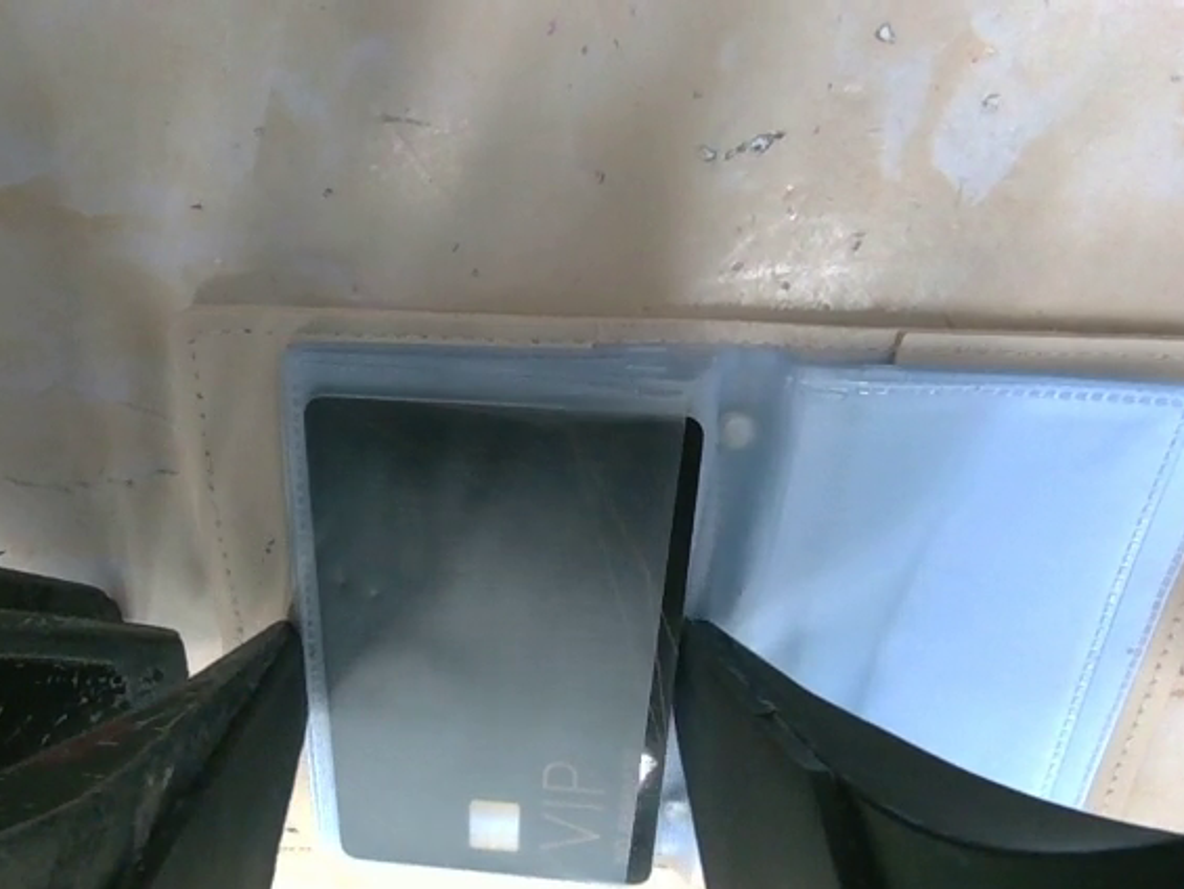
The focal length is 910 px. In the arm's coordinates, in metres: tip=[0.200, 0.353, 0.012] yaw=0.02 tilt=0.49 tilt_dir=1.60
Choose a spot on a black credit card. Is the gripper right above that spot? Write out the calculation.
Black credit card: pixel (499, 514)
Going straight down, the gripper lands at: (492, 634)
Gap right in the image ~ 0.000 m
Gap up in the image ~ 0.025 m
Image right, in the arm's axes = (cos(yaw), sin(yaw)) = (cos(0.02), sin(0.02)) = (1.000, 0.020)
Image up, in the arm's axes = (-sin(yaw), cos(yaw)) = (-0.020, 1.000)
Move = gap right * image right + gap up * image up = 0.000 * (1.000, 0.020) + 0.025 * (-0.020, 1.000) = (-0.001, 0.025) m
New position = tip + move = (0.200, 0.353) + (-0.001, 0.025) = (0.199, 0.378) m
Length of the move = sqrt((-0.001)**2 + 0.025**2) = 0.025 m
Lined up (within 0.02 m)? 0.025 >= 0.02, so no
